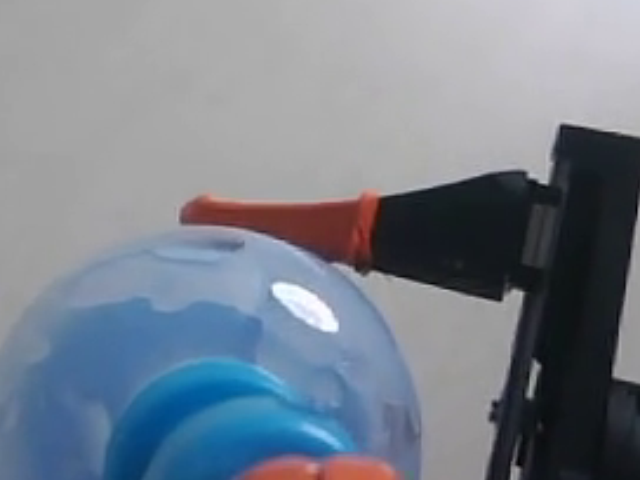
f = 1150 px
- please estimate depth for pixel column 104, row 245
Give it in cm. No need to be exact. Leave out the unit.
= 40
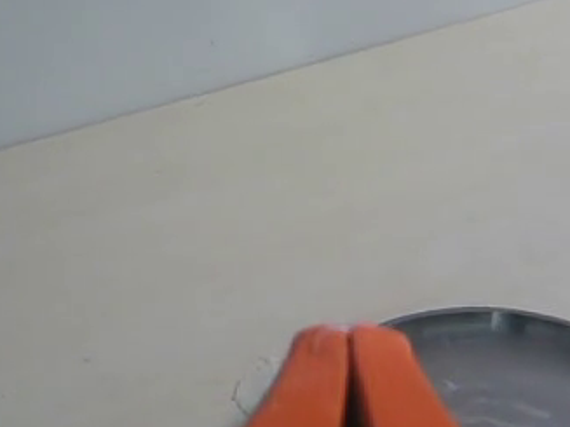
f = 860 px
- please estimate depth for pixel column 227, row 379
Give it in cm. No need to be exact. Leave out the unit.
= 48
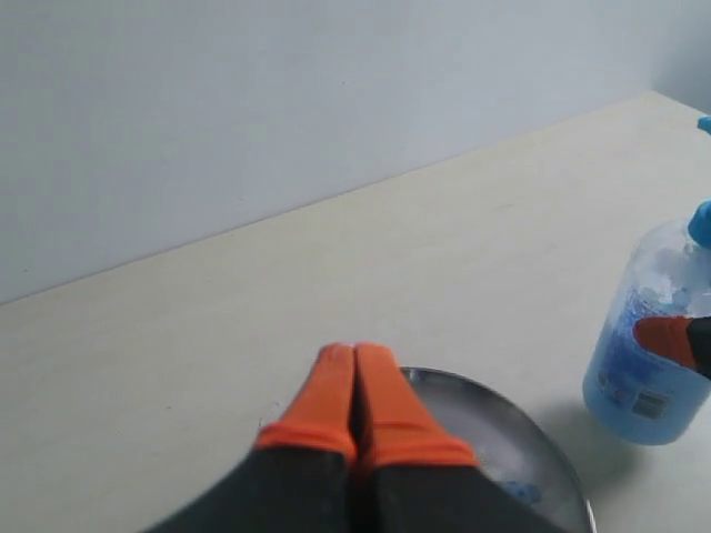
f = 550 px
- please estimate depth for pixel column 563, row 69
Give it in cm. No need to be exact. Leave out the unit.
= 85
